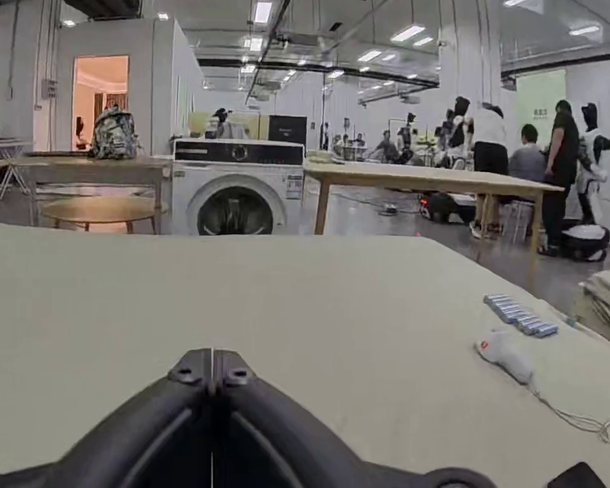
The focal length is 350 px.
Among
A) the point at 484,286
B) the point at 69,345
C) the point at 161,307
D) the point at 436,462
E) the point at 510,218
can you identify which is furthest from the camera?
the point at 510,218

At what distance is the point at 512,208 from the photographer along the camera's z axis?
3.804 meters

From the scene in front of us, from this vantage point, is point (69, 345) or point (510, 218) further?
point (510, 218)

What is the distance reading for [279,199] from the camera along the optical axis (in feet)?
5.232

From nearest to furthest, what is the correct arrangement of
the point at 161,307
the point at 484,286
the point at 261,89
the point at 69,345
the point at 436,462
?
the point at 436,462, the point at 69,345, the point at 161,307, the point at 484,286, the point at 261,89

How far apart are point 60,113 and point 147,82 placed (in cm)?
185.9

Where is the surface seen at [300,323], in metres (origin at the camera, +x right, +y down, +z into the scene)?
(-0.005, 0.139, 0.615)

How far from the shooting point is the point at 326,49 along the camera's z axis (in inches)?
316.18

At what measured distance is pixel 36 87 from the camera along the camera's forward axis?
4.367m

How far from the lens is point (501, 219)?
393.1cm

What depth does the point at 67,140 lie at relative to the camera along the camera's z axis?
539.8cm

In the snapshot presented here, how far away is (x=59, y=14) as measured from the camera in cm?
449.5

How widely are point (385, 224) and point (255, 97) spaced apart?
5.452 metres

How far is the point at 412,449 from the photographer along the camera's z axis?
0.358 meters

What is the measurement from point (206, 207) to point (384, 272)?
96.3 cm

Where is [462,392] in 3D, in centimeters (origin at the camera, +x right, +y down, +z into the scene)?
(23.1, 21.0, 45.6)

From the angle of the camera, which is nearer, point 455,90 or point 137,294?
point 137,294

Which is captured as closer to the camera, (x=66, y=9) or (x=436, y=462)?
(x=436, y=462)

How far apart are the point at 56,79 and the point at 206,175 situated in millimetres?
6096

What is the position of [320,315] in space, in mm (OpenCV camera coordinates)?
(32, 132, 651)

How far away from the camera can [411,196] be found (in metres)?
6.176

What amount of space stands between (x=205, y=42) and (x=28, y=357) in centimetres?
937.5

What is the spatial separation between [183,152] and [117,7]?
5.370m
